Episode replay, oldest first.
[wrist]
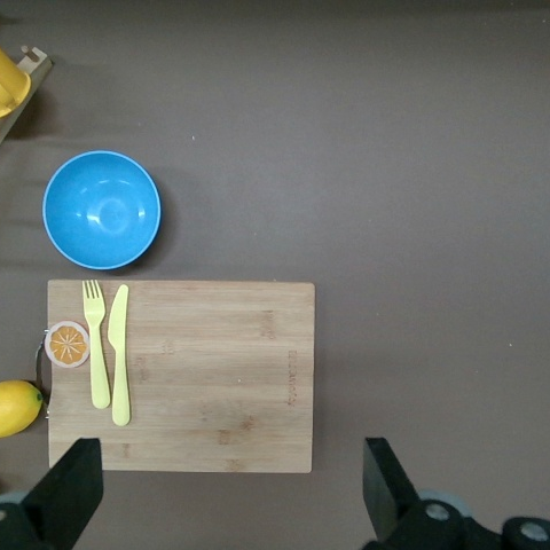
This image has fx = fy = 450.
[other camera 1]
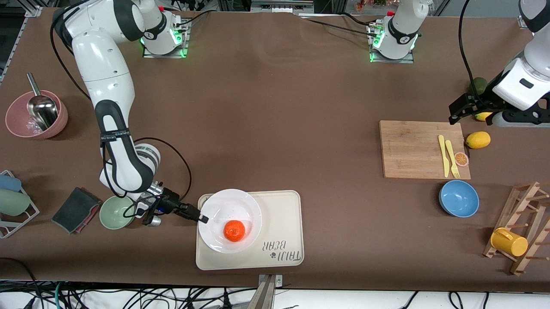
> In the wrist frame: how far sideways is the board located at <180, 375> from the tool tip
It's 3.6 inches left.
